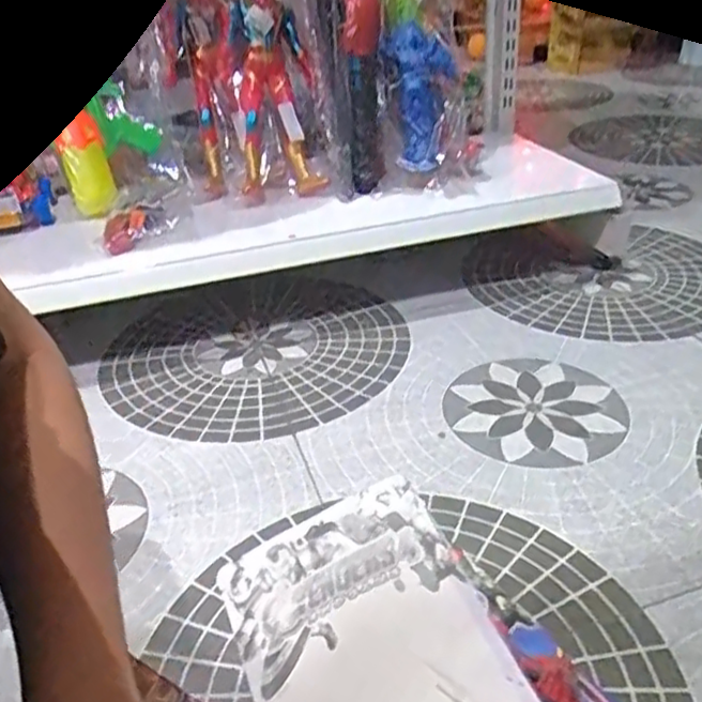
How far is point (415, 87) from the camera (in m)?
0.921
